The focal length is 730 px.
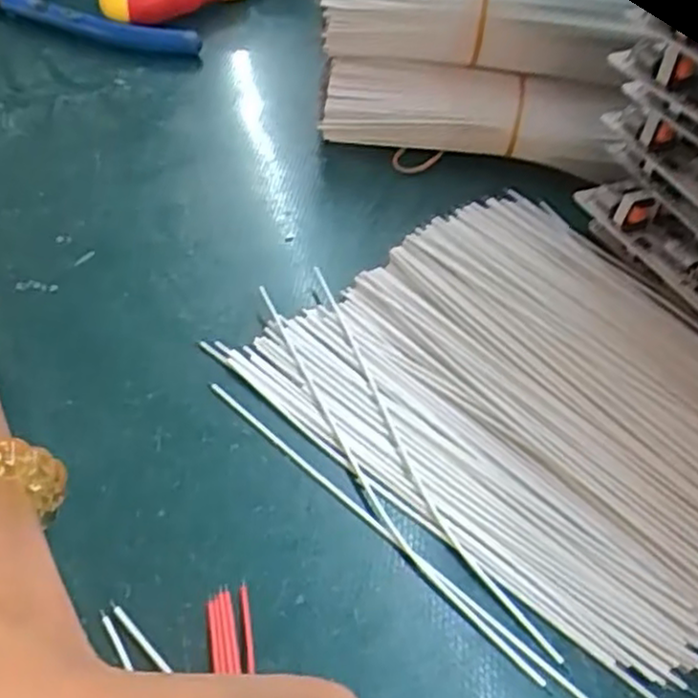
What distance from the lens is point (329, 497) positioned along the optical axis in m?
0.193

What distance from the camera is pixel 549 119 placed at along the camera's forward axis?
0.904 ft

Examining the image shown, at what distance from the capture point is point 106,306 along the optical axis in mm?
237

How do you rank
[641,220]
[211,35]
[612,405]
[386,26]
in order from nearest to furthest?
1. [612,405]
2. [641,220]
3. [386,26]
4. [211,35]

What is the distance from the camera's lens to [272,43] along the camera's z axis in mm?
337

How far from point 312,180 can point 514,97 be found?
0.280 ft

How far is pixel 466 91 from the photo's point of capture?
284mm

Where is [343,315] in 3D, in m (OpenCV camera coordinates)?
(-0.002, -0.011, 0.234)

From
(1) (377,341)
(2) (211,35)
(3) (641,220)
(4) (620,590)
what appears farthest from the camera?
(2) (211,35)

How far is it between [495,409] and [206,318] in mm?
95

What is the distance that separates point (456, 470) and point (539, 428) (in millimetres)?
27

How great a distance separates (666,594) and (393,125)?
7.67 inches

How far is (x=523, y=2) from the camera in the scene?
25.8 cm

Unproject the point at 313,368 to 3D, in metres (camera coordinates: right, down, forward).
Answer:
(-0.011, 0.006, 0.219)

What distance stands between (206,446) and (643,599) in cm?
11.9

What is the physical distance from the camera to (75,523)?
0.182 meters

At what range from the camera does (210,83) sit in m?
0.312

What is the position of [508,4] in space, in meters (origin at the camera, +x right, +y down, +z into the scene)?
(0.057, -0.123, 0.259)

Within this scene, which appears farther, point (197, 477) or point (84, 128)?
point (84, 128)

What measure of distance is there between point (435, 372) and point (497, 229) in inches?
2.41

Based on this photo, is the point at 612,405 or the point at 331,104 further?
the point at 331,104

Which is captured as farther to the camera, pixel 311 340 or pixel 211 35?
pixel 211 35

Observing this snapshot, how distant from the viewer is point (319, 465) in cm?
20.0
